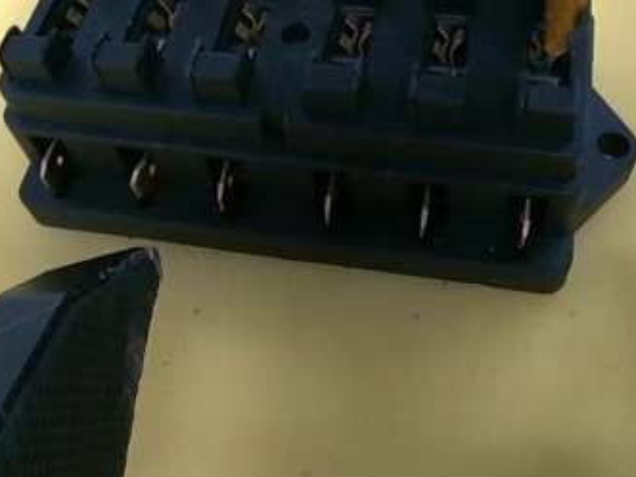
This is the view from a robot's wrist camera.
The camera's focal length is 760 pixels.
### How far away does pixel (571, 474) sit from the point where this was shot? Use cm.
10.9 cm.

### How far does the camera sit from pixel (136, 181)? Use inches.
4.9 in.

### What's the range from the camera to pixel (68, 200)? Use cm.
13.1 cm.

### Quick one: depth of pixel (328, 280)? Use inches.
5.0 in.

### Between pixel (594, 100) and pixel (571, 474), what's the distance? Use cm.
6.3 cm.

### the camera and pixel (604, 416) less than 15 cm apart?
Yes.

